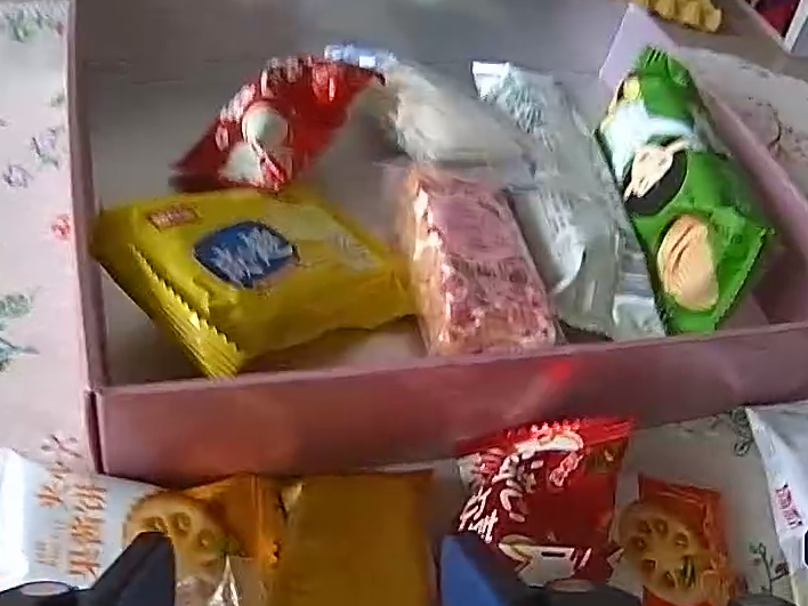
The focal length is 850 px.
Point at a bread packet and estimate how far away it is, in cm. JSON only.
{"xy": [247, 274], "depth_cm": 21.7}
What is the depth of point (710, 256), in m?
0.245
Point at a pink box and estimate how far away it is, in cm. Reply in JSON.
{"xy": [158, 42], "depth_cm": 31.4}
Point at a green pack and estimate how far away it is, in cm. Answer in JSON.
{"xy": [697, 217], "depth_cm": 24.9}
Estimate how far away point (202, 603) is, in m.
0.175
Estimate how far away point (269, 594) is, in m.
0.171
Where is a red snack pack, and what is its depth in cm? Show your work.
Position in the image: (285, 114)
Endpoints: (236, 94), (313, 161)
Apparent span = √((313 − 236)² + (161 − 94)²) = 102 px
Real span ≈ 3.3 cm
Distance from the camera = focal length × real span / apparent span = 850 × 3.3 / 102 = 27.5 cm
